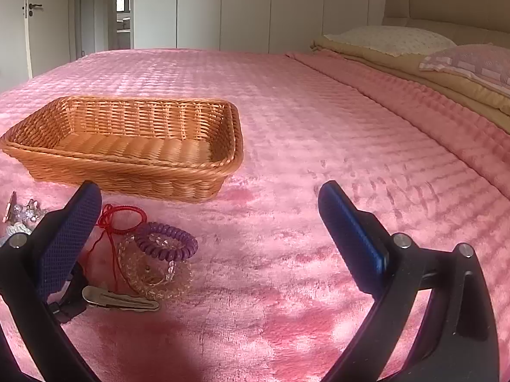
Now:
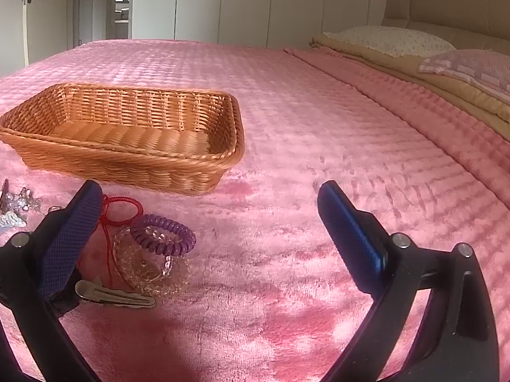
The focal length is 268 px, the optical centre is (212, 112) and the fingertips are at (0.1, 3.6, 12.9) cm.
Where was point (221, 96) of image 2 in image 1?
[221, 104]
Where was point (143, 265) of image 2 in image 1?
[147, 270]
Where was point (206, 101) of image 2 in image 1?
[207, 110]
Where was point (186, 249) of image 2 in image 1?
[187, 254]
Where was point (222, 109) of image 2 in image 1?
[222, 118]
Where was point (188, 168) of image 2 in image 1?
[189, 177]
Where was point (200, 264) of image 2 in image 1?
[203, 269]
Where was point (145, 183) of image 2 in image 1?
[149, 191]
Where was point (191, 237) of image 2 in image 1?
[193, 243]
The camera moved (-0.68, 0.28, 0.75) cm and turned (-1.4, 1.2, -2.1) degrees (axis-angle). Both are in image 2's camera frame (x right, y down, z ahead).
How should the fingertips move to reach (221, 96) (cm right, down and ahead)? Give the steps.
In image 1: (221, 104)
Lens distortion: small
With the camera's turn undone = (221, 104) rotated by (1.4, -1.2, 2.1) degrees = (216, 98)
Shift in x = 216 - 221 = -5 px, too small to triangulate
Depth ≈ 38.3 cm
Right of the camera = (x - centre x) · depth / focal length = (221 - 212) · 38.3 / 268 = 1.3 cm
Down from the camera = (y - centre y) · depth / focal length = (96 - 112) · 38.3 / 268 = -2.3 cm
Offset = (right, down, depth) - fingertips = (1.3, -2.3, 38.3) - (0.1, 3.6, 12.9) = (1.2, -5.9, 25.4) cm
If I closed now, would that point be between the fingertips? no
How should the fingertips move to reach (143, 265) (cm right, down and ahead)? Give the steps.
In image 1: (147, 270)
Lens distortion: too large to triangulate
Depth ≈ 17.5 cm
Right of the camera ≈ -5.3 cm
Down from the camera ≈ 11.7 cm
Offset = (right, down, depth) - fingertips = (-5.3, 11.7, 17.5) - (0.1, 3.6, 12.9) = (-5.4, 8.1, 4.6) cm
If I closed now, would that point be between the fingertips? no
